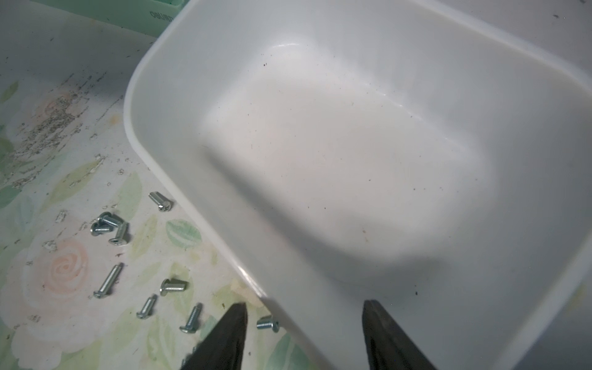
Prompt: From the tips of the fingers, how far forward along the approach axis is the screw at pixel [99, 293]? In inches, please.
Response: approximately 1.9 inches

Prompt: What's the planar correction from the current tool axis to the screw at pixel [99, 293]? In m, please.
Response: 0.156 meters to the left, then 0.052 meters down

